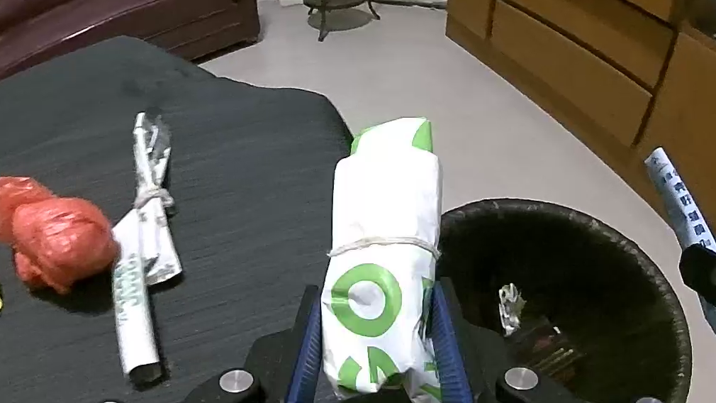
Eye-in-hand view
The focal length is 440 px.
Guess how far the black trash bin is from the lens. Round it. Roughly 13 in.
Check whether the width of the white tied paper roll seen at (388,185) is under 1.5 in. Yes.
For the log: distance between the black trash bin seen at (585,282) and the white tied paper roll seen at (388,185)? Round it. About 11 in apart.
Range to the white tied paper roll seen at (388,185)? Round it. 5 in, roughly.
